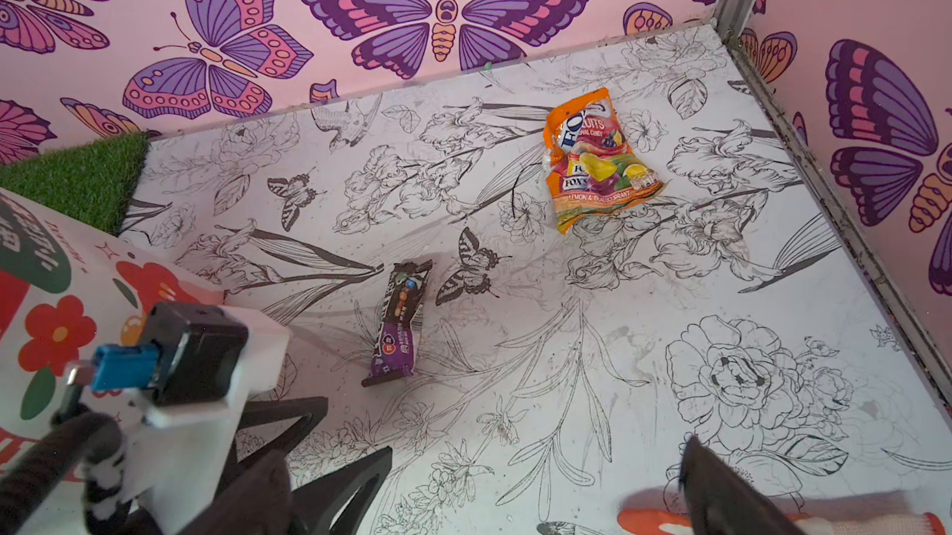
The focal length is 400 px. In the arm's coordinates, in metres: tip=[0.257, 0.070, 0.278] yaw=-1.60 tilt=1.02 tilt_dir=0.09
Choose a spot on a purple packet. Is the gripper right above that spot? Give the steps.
Purple packet: pixel (394, 352)
Spot straight below the gripper: (548, 500)
Error right in the picture ≈ -0.131 m
Error up in the picture ≈ 0.107 m
Picture right, in the arm's axes = (cos(yaw), sin(yaw)) = (cos(-1.60), sin(-1.60)) = (-0.029, -1.000)
Picture up, in the arm's axes = (-sin(yaw), cos(yaw)) = (1.000, -0.029)
Move = error right * picture right + error up * picture up = -0.131 * (-0.029, -1.000) + 0.107 * (1.000, -0.029) = (0.111, 0.128) m
Goal = tip + move = (0.257, 0.070) + (0.111, 0.128) = (0.368, 0.198) m
Distance to move = sqrt(0.111^2 + 0.128^2) = 0.169 m
Lined up (within 0.02 m)? 0.169 >= 0.02, so no
